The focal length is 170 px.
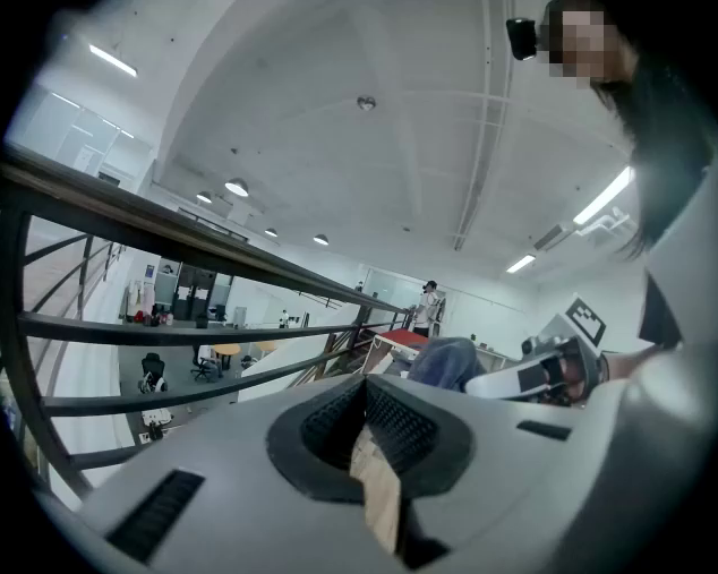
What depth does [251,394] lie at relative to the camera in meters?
2.382

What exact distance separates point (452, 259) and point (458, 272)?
48.1 cm

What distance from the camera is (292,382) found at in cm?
324.6

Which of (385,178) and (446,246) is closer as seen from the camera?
(385,178)

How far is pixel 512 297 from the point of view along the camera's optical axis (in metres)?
4.583

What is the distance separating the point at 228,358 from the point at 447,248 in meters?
8.633

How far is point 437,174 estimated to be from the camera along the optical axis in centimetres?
304.0

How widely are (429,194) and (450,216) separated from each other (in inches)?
37.67

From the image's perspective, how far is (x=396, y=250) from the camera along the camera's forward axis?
6187mm

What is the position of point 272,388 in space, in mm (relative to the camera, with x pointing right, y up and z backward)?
(-1652, -1929, -2773)

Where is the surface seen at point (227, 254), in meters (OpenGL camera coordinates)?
(-0.306, 0.076, -0.339)

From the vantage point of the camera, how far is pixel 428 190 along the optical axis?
359.2 cm

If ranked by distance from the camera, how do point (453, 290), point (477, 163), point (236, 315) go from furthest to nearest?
point (236, 315), point (453, 290), point (477, 163)

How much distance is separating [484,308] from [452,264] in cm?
184.5

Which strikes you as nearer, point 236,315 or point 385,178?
point 385,178

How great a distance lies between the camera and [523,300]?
4429mm

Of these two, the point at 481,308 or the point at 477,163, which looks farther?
the point at 481,308

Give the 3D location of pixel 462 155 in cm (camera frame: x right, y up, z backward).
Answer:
(185.2, 239.0, -234.1)

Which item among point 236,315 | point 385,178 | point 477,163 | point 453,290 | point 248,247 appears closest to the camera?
point 248,247

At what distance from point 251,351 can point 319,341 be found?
444.5cm

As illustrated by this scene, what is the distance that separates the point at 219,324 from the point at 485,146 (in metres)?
11.257

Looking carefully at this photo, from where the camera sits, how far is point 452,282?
5364mm

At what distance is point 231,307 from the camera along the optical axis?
777.7 cm
